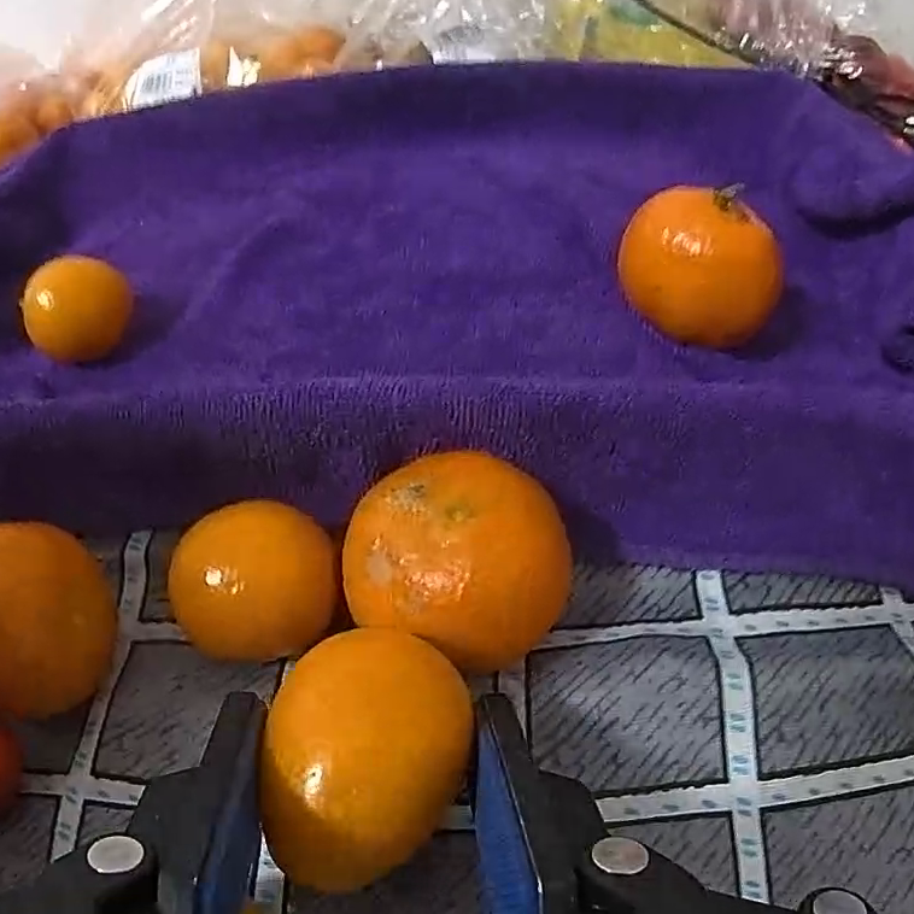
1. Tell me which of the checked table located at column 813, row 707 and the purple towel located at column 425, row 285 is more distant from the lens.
The purple towel.
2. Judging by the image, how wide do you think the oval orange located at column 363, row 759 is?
31 millimetres.
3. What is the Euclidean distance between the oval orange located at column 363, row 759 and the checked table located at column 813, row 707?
86 millimetres.
